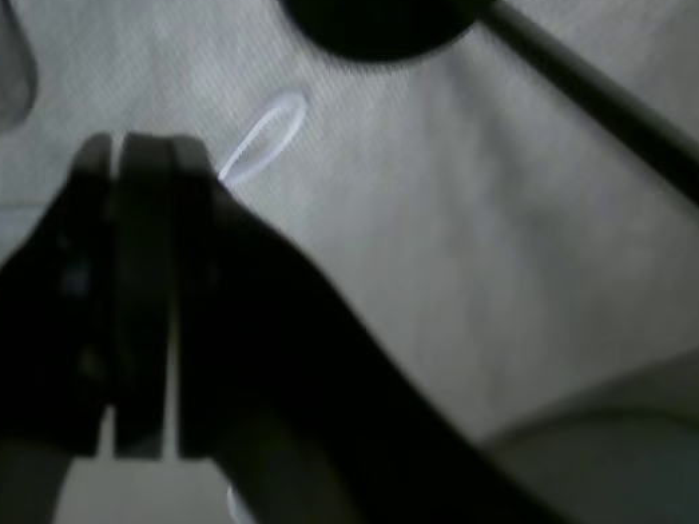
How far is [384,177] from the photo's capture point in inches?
30.91

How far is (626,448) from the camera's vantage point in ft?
3.771

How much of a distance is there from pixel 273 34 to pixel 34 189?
10.59 inches

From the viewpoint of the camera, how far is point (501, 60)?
743 millimetres

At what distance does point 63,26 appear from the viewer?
58.1cm

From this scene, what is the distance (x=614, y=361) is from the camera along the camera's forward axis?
108.2 cm

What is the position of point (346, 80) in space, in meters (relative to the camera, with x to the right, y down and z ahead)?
(-0.007, -0.169, 0.704)

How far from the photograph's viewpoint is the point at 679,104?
2.754 feet

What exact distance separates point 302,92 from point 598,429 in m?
0.725

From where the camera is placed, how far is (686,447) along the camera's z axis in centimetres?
117.2

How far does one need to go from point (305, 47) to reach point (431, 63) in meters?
0.123

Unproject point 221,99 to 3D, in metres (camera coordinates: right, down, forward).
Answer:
(-0.120, -0.151, 0.673)

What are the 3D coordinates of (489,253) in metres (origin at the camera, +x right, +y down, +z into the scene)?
(0.147, -0.010, 0.894)

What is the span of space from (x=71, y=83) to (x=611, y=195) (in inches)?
23.35

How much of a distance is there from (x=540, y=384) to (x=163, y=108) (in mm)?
654

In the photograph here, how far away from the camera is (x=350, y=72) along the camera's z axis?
0.700m

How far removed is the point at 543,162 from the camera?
2.742 ft

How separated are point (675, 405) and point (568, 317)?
11.31 inches
